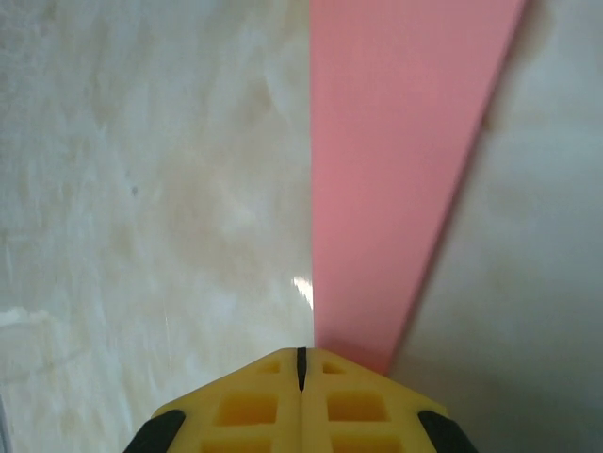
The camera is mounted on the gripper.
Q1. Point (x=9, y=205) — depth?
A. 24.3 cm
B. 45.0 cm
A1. A. 24.3 cm

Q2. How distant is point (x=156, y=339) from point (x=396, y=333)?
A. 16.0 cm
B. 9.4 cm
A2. B. 9.4 cm

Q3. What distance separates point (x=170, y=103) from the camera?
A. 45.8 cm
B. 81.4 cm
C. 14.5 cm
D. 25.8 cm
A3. C. 14.5 cm

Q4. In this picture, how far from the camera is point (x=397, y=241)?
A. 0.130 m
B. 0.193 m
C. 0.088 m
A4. C. 0.088 m

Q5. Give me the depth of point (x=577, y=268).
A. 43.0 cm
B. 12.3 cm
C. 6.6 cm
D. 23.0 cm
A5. C. 6.6 cm

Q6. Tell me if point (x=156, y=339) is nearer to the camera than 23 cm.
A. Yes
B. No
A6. A. Yes

